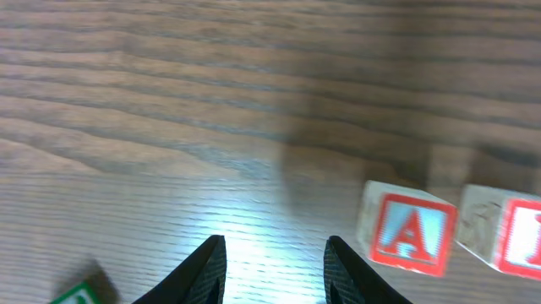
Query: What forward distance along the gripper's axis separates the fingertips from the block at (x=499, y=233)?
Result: approx. 1.1 centimeters
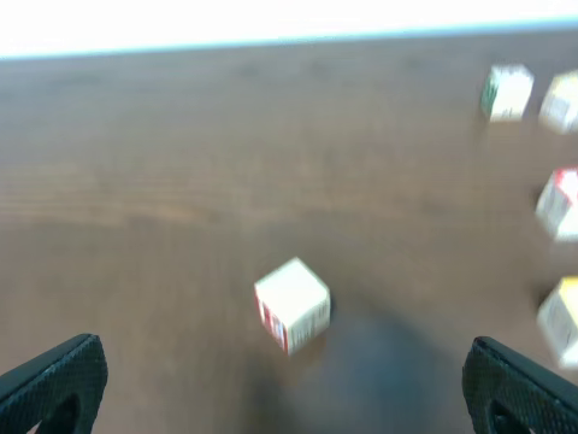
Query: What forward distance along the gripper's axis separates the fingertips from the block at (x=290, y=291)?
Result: approx. 10.2 centimeters
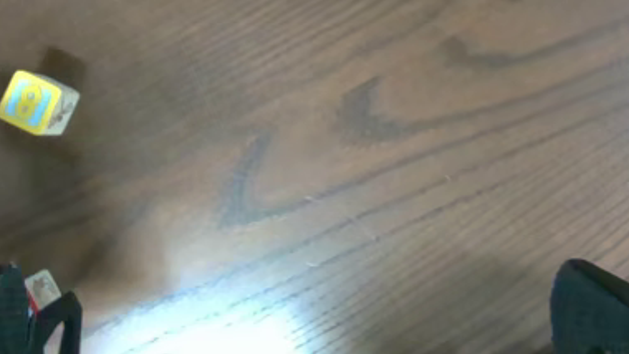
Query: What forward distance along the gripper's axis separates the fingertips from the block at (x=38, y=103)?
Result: approx. 20.8 centimeters
